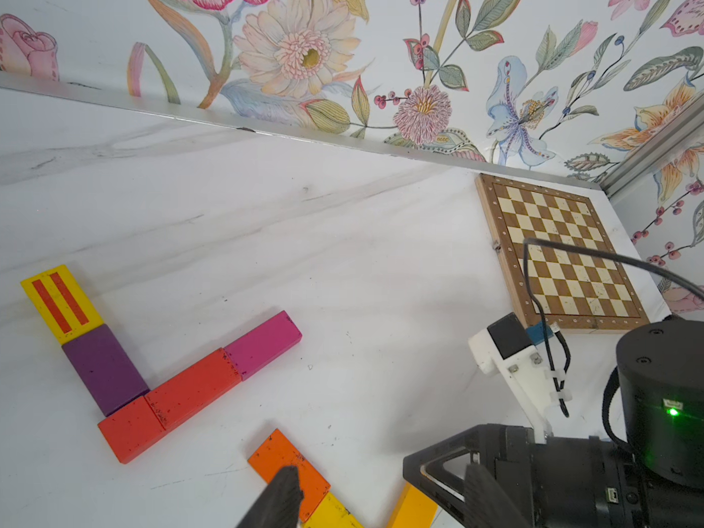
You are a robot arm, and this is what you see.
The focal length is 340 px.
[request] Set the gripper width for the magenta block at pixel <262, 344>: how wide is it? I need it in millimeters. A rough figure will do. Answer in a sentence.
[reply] I'd say 30 mm.
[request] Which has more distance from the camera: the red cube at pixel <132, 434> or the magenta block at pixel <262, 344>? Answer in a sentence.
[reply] I think the magenta block.
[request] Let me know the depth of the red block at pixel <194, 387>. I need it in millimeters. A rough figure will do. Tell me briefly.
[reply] Somewhere near 257 mm.
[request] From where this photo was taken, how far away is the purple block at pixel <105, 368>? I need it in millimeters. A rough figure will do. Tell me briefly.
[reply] 243 mm from the camera.
